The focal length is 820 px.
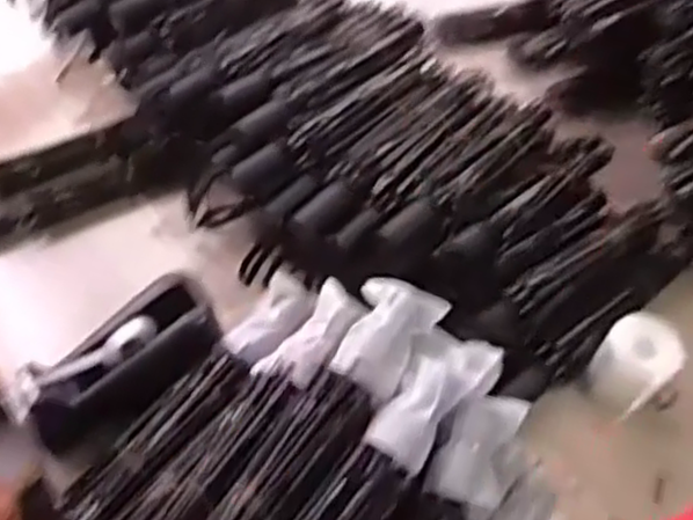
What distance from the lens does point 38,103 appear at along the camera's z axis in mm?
1039

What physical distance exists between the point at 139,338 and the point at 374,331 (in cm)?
23.7

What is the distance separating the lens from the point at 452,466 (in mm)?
643

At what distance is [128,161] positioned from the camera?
91.8cm

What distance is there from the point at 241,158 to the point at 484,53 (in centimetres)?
39.1

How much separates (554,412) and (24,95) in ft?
2.431

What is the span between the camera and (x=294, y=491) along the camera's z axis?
618 millimetres

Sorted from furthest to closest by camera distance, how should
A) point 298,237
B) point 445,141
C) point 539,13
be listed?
point 539,13 → point 445,141 → point 298,237

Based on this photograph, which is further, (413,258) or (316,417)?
(413,258)

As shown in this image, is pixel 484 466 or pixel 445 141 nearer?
pixel 484 466

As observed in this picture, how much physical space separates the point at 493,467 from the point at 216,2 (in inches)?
23.47

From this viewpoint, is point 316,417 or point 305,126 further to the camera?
point 305,126

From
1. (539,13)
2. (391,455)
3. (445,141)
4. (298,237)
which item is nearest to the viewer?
(391,455)

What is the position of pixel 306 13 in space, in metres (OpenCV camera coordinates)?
(-0.046, -0.294, 0.960)

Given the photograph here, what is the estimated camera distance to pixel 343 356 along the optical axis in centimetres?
65.5

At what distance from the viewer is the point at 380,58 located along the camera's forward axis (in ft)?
2.939

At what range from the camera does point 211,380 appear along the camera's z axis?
0.734 meters

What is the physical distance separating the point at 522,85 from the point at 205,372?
54.8 centimetres

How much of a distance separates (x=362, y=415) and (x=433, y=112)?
0.375 metres

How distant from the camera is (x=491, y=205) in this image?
86.9 centimetres

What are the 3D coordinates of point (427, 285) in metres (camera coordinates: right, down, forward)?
(0.074, 0.022, 0.804)

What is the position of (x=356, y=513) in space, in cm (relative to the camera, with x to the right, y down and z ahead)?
(0.5, 17.7, 61.5)

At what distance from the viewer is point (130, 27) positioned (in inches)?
35.59
